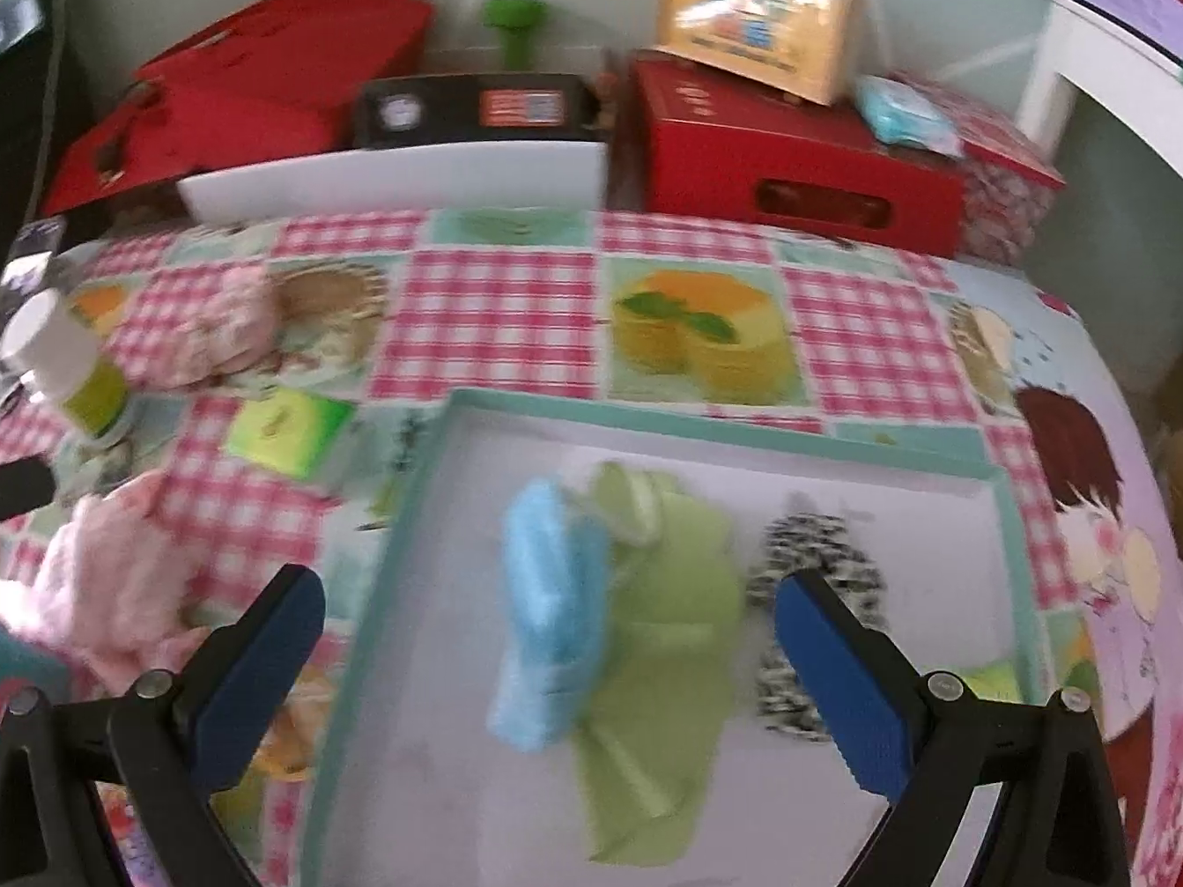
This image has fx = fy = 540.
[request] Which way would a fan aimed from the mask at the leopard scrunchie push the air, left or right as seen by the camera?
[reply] right
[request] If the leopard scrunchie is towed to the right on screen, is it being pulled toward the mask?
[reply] no
